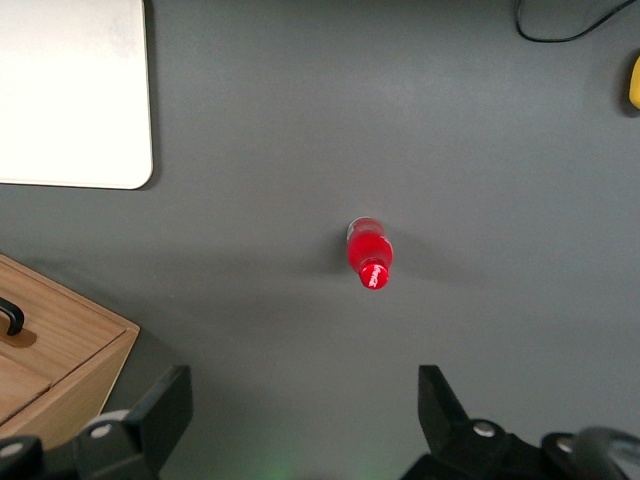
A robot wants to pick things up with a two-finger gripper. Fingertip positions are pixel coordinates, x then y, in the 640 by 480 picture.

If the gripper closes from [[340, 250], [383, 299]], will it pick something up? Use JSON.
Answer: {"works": true}

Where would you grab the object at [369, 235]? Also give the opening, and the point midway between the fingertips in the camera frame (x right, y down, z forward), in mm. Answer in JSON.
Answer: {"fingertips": [[346, 268], [394, 255]], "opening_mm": 50, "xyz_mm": [47, 22, 394]}

